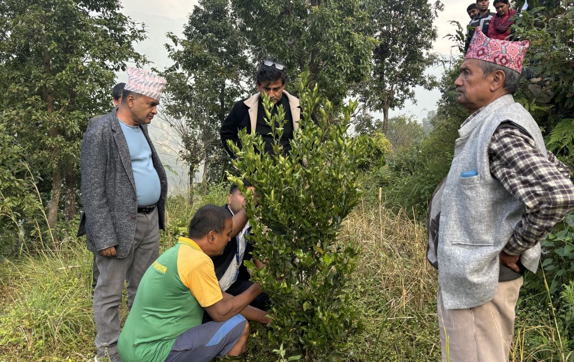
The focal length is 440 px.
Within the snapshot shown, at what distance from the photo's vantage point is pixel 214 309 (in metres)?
2.58

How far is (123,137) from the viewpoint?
3160mm

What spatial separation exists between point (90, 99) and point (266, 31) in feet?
19.3

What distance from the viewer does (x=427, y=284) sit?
13.4 ft

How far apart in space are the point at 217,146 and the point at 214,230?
14291 millimetres

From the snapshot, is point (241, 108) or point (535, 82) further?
point (535, 82)

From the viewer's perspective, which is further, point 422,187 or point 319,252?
point 422,187

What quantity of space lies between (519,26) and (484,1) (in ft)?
7.88

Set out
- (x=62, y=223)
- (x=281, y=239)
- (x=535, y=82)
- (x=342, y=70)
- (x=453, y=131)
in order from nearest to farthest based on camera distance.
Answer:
(x=281, y=239) < (x=535, y=82) < (x=453, y=131) < (x=62, y=223) < (x=342, y=70)

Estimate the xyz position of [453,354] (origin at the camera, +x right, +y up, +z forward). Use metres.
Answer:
(0.74, -0.78, 1.95)

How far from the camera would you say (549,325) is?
335 cm

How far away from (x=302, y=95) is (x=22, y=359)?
3.12 m

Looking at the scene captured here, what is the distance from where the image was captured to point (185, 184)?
22.0 ft

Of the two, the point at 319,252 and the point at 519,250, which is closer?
the point at 519,250

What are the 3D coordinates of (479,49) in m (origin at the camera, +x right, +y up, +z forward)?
(0.86, 0.59, 1.95)

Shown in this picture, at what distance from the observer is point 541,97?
4.55 m

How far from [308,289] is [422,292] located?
2.00 m

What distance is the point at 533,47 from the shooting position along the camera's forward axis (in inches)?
160

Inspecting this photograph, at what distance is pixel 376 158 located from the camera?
12.7 metres

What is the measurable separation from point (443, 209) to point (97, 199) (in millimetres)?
2323

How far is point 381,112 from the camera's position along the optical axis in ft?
76.6

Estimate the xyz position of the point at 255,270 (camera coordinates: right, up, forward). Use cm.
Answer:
(-16, -46, 224)

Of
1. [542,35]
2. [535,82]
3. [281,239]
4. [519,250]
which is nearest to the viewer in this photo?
[519,250]
